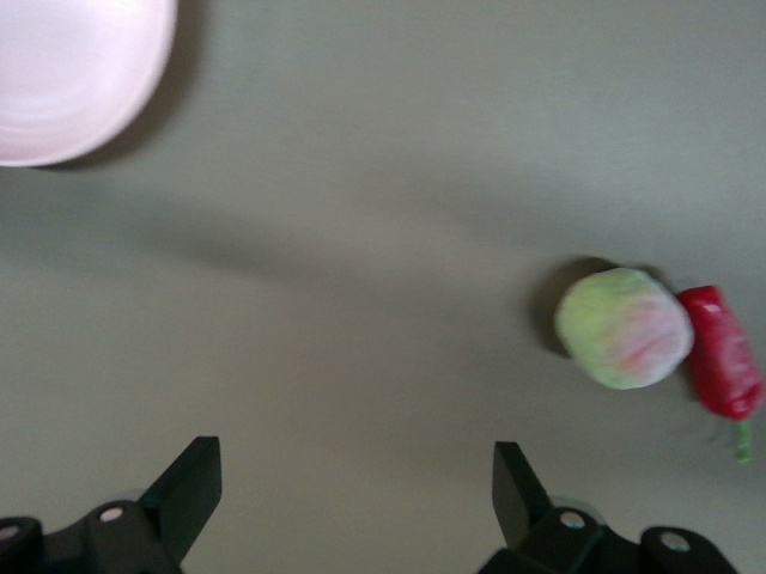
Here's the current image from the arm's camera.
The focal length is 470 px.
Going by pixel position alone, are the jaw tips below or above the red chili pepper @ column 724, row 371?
below
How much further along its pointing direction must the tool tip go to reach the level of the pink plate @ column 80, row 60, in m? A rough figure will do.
roughly 0.10 meters
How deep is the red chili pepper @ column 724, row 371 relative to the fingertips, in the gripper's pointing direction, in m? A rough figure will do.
roughly 0.16 meters
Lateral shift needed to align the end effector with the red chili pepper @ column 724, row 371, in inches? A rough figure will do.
right 10 inches
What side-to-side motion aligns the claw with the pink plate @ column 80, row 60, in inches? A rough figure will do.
left 6 inches
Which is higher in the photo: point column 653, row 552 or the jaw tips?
the jaw tips
